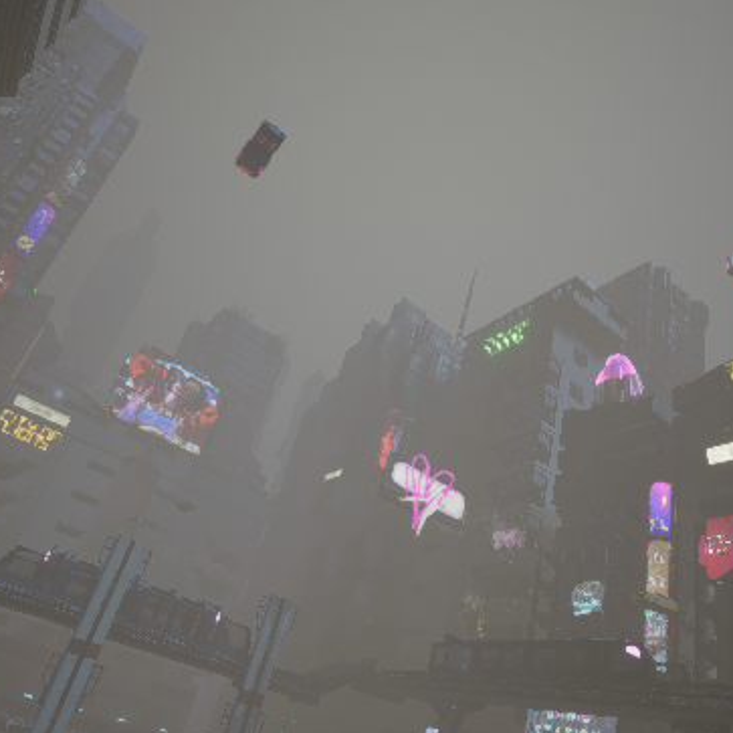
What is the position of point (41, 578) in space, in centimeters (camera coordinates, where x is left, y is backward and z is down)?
(2413, -4823, 1612)

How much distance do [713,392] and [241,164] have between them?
4593 centimetres

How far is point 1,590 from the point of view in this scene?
4672 centimetres

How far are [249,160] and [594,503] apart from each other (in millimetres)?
46666

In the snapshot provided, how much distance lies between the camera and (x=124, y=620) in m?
50.2

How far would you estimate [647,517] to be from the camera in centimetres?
6244

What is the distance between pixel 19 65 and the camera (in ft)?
128

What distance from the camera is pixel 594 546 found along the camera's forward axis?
6255 cm

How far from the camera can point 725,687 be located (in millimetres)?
35141

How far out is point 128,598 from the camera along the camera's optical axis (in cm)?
5554

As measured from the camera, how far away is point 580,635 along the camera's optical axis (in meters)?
58.4

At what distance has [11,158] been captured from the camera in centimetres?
8122

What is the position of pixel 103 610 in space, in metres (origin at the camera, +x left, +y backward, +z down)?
(19.78, -48.58, 18.82)

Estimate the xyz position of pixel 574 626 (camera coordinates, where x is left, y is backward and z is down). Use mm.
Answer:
(-19099, -56254, 23980)
